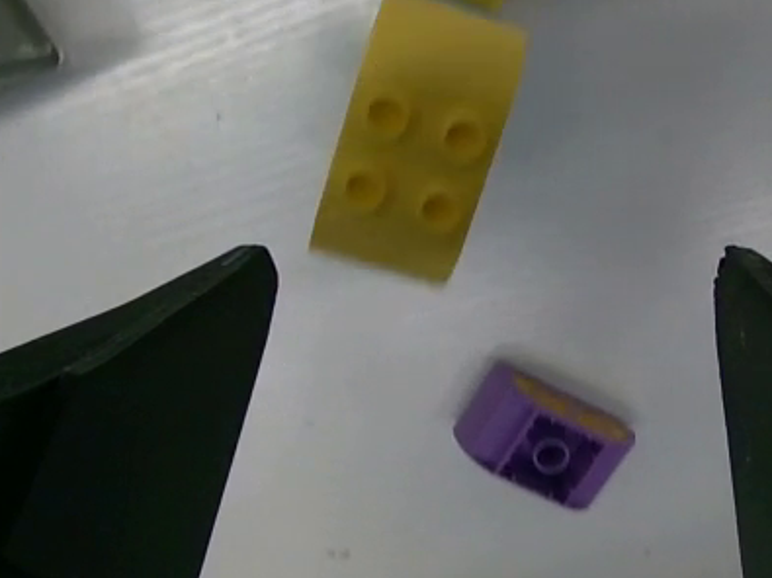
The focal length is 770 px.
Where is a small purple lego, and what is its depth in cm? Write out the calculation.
Pixel: (538, 438)
Edge pixels: (470, 404), (611, 473)
Apparent size = √((611 - 470)² + (473 - 404)²) = 157 px
Physical size ≈ 5.8 cm
Depth = focal length · physical size / apparent size = 770 · 5.8 / 157 = 28.4 cm
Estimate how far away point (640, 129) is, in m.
0.269
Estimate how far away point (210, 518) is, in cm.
12.0
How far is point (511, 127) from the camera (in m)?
0.265
